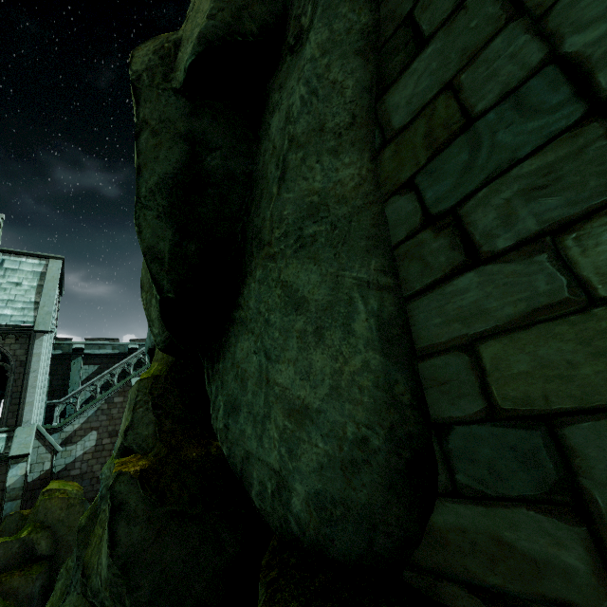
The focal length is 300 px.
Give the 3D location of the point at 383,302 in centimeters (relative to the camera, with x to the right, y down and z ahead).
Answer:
(62, -1, 236)

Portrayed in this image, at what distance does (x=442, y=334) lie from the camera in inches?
79.9

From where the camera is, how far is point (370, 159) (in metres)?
2.67

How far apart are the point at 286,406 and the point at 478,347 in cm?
167

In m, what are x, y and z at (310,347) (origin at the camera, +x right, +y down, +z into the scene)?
(0.06, 0.40, 2.72)

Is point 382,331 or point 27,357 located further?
point 27,357

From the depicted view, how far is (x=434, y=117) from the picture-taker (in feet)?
7.27

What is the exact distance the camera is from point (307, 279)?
2.90 metres

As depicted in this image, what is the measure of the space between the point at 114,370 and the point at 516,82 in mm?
22871

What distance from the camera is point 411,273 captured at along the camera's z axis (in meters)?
2.26

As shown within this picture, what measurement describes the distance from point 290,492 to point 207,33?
207 inches

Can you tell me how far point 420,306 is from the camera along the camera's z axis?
2176 mm

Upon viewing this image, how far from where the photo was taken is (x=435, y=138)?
219 cm

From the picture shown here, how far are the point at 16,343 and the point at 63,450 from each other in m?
6.45

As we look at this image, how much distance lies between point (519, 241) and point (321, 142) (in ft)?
6.71

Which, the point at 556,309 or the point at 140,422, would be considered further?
the point at 140,422

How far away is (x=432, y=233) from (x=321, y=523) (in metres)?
2.40

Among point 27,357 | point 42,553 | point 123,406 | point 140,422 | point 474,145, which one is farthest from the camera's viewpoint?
point 123,406

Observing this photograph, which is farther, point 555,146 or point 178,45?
point 178,45

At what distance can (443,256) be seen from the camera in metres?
2.07

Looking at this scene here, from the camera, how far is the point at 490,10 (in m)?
1.96

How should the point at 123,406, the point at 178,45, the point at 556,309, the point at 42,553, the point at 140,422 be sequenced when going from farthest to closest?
the point at 123,406 → the point at 42,553 → the point at 140,422 → the point at 178,45 → the point at 556,309

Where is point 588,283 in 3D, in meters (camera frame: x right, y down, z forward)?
(1.38, -0.10, 1.47)
